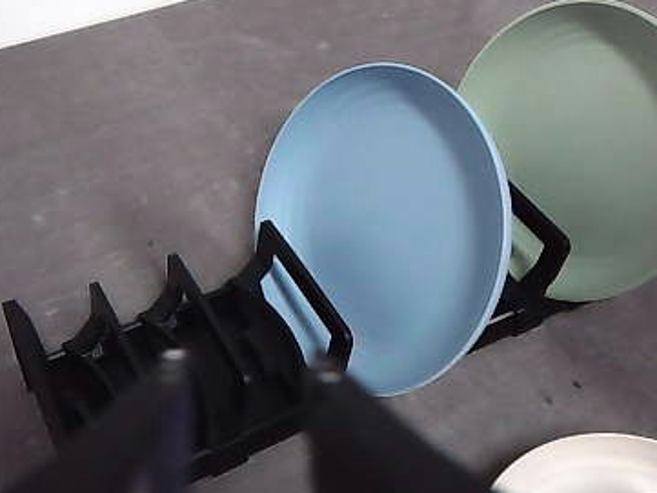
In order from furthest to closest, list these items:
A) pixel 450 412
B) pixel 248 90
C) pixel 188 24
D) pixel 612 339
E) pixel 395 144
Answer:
1. pixel 188 24
2. pixel 248 90
3. pixel 612 339
4. pixel 450 412
5. pixel 395 144

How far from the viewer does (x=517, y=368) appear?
1.885ft

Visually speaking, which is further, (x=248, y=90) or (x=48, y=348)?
(x=248, y=90)

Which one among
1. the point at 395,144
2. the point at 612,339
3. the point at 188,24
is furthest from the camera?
the point at 188,24

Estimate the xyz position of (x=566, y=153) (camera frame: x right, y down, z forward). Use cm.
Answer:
(16.2, -6.4, 58.2)

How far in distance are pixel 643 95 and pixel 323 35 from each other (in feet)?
1.16

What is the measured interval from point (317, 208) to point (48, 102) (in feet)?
0.99

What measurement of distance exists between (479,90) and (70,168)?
32.8cm

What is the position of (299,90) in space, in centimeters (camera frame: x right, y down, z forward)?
(-2.7, -14.4, 75.4)

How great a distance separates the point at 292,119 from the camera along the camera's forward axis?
0.55 m

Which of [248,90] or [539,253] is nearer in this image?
[539,253]

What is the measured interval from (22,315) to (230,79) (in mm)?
358

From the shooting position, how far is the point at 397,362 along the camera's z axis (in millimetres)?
500

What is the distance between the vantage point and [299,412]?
1.684 ft

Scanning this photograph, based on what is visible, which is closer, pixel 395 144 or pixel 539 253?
pixel 395 144

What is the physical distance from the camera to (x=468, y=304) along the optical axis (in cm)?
46.2

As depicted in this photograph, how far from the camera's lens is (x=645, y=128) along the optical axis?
55.1 cm

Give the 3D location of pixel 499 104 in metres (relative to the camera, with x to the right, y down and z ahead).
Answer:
(0.122, -0.102, 0.604)

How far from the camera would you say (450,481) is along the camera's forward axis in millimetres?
91

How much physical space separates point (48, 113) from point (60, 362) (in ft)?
0.92

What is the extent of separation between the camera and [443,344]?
471 millimetres

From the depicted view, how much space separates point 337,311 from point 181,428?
379 mm

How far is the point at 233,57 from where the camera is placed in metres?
0.78
